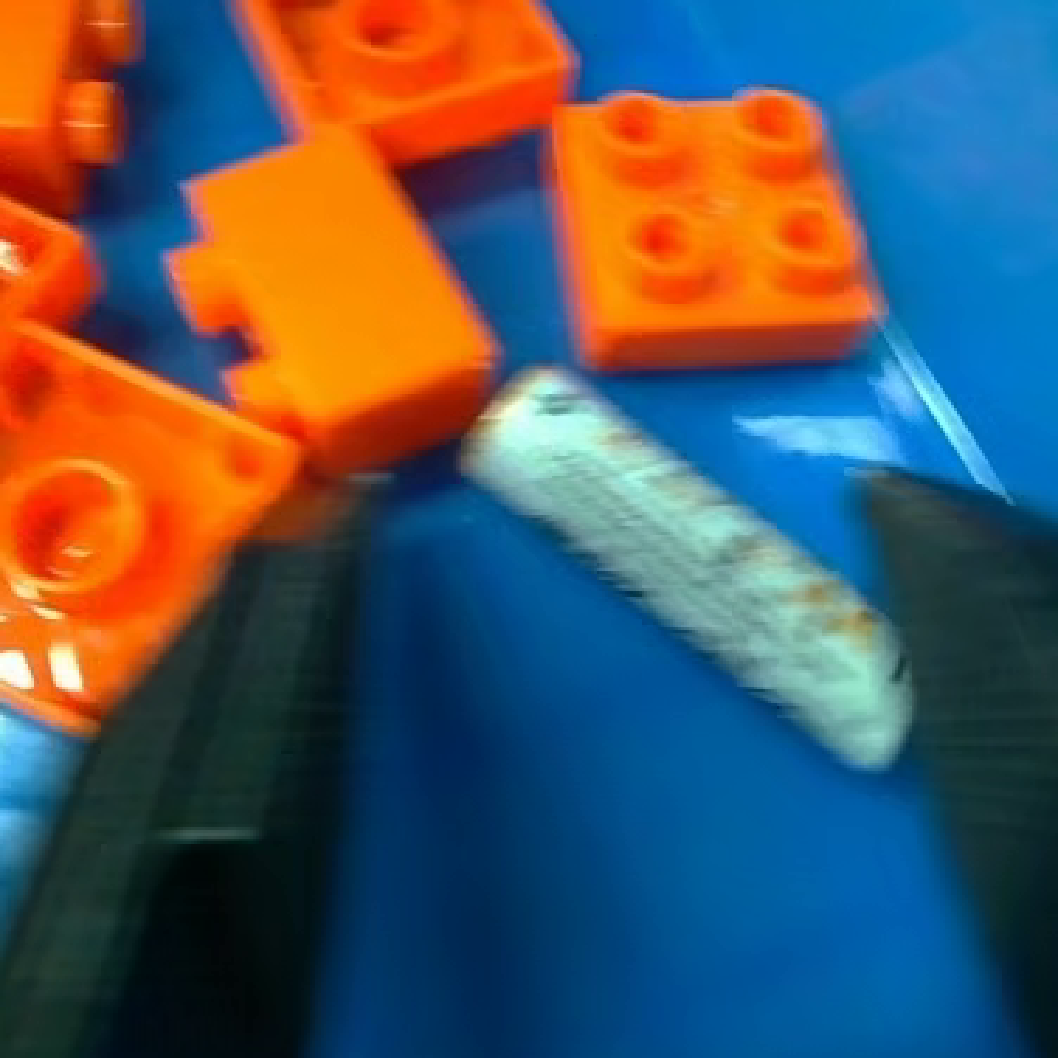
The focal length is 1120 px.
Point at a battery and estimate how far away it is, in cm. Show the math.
Location: (552, 451)
Endpoints: (662, 621), (748, 509)
Size in pixels = sqrt((748 - 662)**2 + (621 - 509)**2) = 141 px
Physical size ~ 1.4 cm
Depth = focal length * physical size / size in pixels = 1120 * 1.4 / 141 = 11.1 cm
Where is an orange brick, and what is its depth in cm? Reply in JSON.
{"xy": [707, 240], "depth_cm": 11.9}
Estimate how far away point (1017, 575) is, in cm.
7.6
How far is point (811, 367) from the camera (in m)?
0.128
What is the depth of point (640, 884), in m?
0.099
